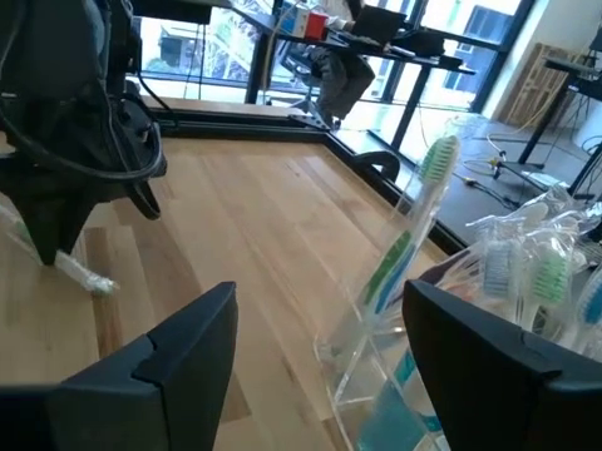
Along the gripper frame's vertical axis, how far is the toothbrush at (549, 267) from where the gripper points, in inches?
down 1.2
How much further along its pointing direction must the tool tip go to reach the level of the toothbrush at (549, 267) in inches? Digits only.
3.1
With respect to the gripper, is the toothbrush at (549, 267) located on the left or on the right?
right
